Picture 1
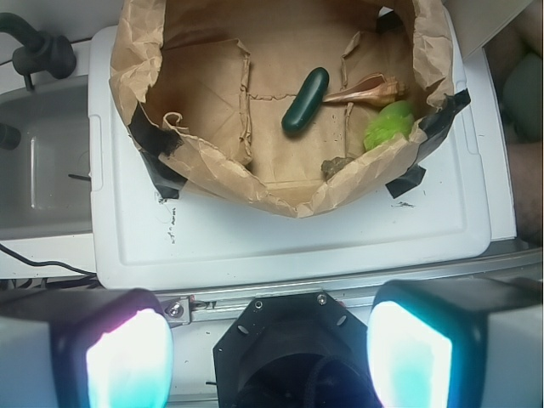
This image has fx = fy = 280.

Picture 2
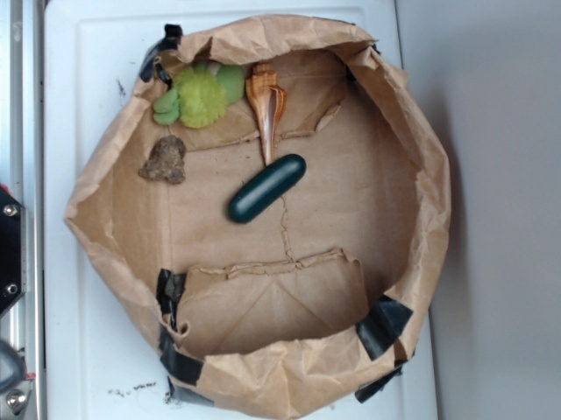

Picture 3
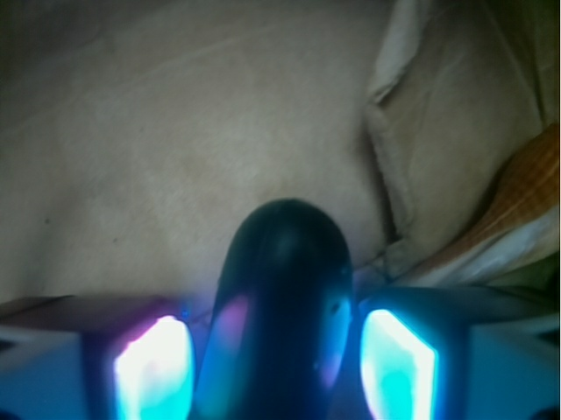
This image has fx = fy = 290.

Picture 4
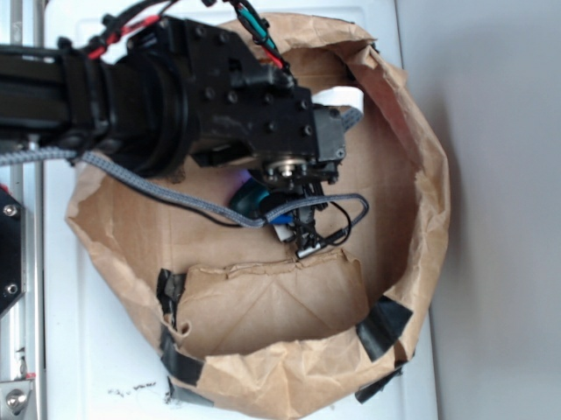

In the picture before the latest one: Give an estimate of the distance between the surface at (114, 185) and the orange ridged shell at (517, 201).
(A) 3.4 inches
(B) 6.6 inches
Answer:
(A)
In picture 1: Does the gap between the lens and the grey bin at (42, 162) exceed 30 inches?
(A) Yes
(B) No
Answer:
(B)
